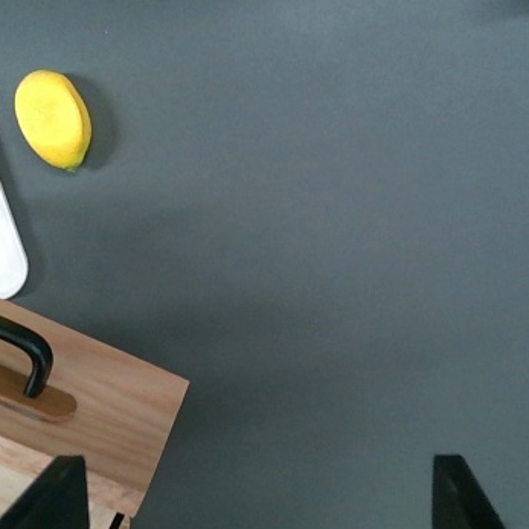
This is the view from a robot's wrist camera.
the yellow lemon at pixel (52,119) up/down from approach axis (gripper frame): up 0.131 meters
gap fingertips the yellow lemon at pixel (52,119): 0.427 meters
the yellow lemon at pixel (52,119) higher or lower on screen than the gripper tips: higher
